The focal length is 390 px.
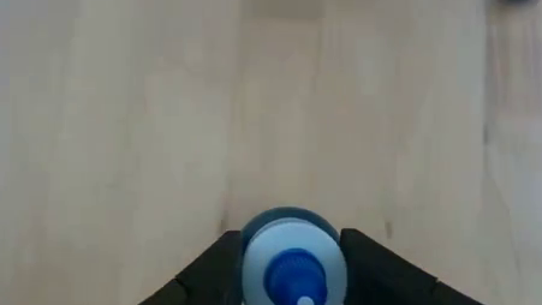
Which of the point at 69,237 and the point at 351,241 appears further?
the point at 69,237

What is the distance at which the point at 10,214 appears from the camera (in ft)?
0.669

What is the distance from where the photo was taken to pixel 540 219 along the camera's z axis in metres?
0.229

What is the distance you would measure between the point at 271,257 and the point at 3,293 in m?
0.185

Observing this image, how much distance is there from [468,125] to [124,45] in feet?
0.689

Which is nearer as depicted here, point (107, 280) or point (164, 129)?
point (107, 280)

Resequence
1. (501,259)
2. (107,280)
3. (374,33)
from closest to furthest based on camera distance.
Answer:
(107,280), (501,259), (374,33)

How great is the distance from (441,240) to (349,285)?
0.152m

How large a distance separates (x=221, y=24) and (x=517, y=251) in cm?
21.5

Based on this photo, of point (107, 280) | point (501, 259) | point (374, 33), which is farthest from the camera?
point (374, 33)

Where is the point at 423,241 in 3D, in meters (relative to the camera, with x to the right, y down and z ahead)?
(0.085, 0.050, 0.220)

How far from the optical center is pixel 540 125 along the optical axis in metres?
0.243

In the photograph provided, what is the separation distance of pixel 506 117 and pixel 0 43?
306mm

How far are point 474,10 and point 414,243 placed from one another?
15.1 cm

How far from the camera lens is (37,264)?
0.199 metres

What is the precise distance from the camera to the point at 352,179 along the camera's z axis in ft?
0.737

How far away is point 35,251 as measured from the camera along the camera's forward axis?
0.200 m

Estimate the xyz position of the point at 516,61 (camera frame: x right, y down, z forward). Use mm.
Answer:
(149, -55, 251)

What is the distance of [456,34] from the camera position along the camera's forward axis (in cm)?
25.2

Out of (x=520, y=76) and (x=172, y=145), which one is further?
(x=520, y=76)

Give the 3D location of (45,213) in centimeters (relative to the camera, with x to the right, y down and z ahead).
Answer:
(-12.6, 3.4, 20.6)

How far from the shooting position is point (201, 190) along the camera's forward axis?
0.216m

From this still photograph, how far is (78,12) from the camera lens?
23.6 centimetres
